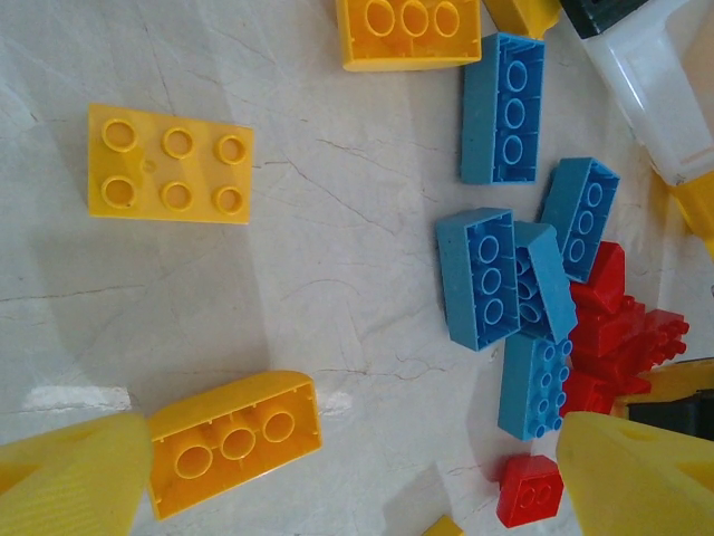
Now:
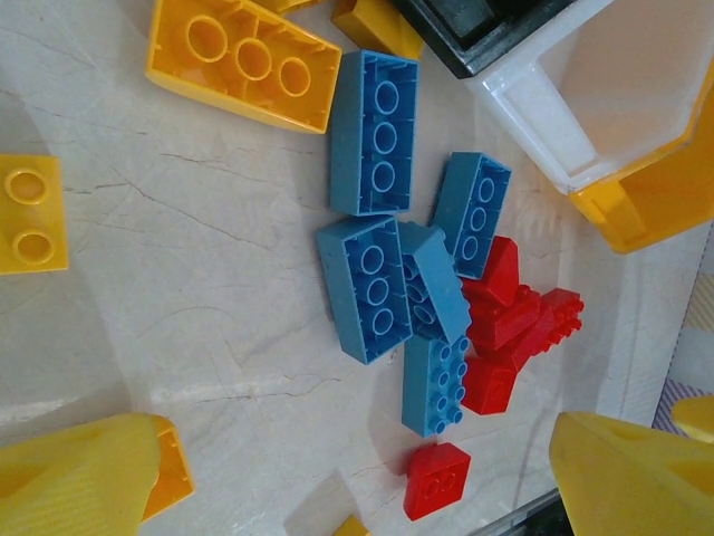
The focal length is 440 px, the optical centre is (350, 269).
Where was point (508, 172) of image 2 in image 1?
[616, 179]
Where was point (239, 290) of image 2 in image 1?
[366, 269]
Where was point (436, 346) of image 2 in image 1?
[540, 346]
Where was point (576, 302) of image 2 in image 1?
[679, 323]
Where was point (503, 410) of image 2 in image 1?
hidden
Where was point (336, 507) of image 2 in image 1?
[431, 503]
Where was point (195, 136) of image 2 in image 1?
[344, 126]
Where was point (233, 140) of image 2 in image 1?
[373, 132]
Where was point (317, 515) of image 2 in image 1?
[413, 507]
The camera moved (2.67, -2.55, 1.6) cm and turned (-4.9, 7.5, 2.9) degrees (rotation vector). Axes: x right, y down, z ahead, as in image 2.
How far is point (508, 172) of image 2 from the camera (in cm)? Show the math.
In image 1: (616, 179)
Lens distortion: small
Without the rotation = (616, 179) rotated by (4.9, -7.5, -2.9) degrees = (542, 135)
Disparity in y = 135 - 172 = -37 px
Pixels from centre = 135 - 269 = -134 px
Depth = (focal length · move down - pixels from centre · move ahead) / disparity = (440 · (-2.55) - (-134) · 1.6) / (-37) = (-1122 - (-214.4)) / (-37) = -907.6 / (-37) = 24.5 cm
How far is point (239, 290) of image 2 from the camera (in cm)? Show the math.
In image 1: (366, 269)
Lens distortion: small
Without the rotation = (366, 269) rotated by (4.9, -7.5, -2.9) degrees = (307, 232)
Disparity in x = 307 - 239 = 68 px
Pixels from centre = 307 - 350 = -43 px
Depth = (focal length · move right - pixels from centre · move ahead) / disparity = (440 · 2.67 - (-43) · 1.6) / 68 = (1174.8 - (-68.8)) / 68 = 1243.6 / 68 = 18.3 cm
